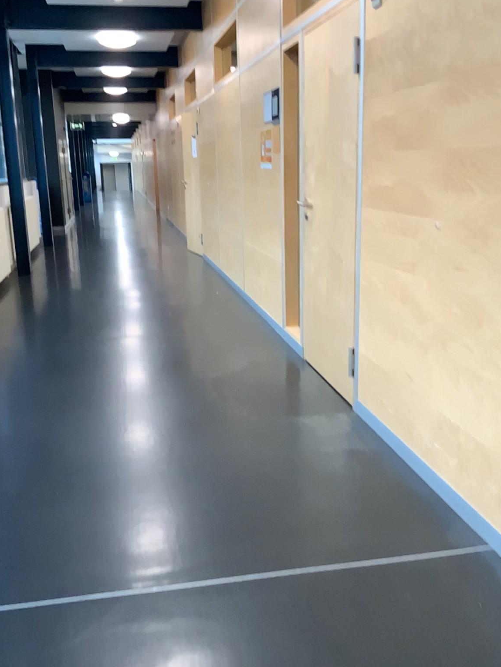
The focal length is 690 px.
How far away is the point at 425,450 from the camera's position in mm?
2877

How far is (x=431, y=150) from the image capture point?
262 cm

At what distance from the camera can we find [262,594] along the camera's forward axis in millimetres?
2156

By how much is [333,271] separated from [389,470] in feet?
4.33

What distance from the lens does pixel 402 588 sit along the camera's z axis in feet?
7.20

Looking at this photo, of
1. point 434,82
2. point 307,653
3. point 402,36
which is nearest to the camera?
point 307,653

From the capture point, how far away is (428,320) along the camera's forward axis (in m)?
2.77

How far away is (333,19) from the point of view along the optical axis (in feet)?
12.6

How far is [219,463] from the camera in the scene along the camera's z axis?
3.11 metres

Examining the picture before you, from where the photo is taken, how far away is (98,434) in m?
3.46

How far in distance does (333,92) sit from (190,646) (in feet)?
9.68

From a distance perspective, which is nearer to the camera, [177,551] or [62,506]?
[177,551]

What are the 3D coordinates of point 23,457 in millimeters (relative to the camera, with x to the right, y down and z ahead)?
(-1043, 569, 3184)

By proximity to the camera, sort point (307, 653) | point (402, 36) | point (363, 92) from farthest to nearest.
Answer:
point (363, 92)
point (402, 36)
point (307, 653)

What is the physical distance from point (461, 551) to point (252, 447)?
1.17 m

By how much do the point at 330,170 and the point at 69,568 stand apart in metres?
2.57

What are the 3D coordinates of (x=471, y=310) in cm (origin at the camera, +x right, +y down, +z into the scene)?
(77, -8, 242)

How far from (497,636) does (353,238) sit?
2089 millimetres

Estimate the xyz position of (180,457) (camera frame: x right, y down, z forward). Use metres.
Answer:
(-0.32, 0.57, 3.18)

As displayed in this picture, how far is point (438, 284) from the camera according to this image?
266 centimetres

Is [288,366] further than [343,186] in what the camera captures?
Yes

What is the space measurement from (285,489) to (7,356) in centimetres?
272
